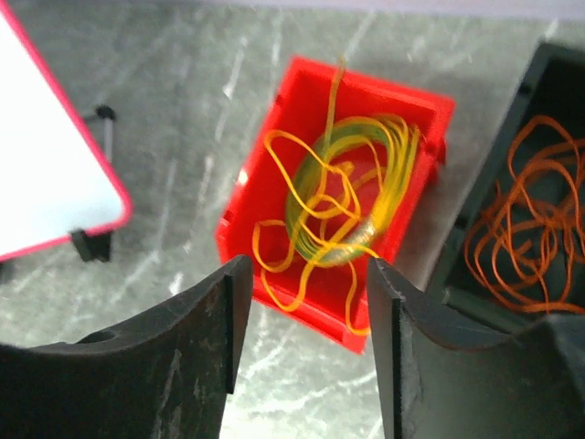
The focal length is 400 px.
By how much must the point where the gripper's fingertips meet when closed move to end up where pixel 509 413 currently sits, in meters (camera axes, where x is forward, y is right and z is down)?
(-0.107, 0.018, 0.004)

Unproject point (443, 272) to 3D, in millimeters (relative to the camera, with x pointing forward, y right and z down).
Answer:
(241, 95, 33)

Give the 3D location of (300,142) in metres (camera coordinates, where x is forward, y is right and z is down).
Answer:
(0.291, 0.006, -0.057)

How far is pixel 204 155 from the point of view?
390 millimetres

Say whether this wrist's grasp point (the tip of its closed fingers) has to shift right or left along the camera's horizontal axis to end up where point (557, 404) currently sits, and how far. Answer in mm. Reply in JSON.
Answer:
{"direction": "right", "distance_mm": 17}

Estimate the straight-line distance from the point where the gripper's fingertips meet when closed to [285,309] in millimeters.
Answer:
150

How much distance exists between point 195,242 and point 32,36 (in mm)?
350

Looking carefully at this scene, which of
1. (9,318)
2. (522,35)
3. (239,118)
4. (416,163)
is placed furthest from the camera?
(9,318)

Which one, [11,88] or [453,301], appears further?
[11,88]

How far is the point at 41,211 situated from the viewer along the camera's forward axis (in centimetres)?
36.8

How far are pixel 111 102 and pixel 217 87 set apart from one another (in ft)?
0.420

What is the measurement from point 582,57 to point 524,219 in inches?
4.25

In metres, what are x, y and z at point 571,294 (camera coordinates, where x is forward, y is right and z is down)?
(0.261, 0.195, 0.052)

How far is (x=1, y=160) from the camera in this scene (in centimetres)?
35.0

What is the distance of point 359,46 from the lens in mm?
352

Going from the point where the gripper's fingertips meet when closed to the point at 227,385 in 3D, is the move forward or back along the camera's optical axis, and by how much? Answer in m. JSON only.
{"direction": "back", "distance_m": 0.037}

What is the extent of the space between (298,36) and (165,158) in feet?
0.577

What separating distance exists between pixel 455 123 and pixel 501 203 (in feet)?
0.266

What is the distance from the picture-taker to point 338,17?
363 millimetres

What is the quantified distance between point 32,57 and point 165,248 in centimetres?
18.3

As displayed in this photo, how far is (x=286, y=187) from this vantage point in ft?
1.067

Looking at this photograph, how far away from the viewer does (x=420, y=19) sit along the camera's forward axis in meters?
0.337

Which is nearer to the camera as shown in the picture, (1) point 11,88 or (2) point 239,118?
(1) point 11,88

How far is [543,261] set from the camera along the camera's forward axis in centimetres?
26.4

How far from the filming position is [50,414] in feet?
0.153

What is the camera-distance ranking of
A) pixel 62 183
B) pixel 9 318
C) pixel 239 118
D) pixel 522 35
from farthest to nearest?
pixel 9 318 > pixel 239 118 > pixel 62 183 > pixel 522 35
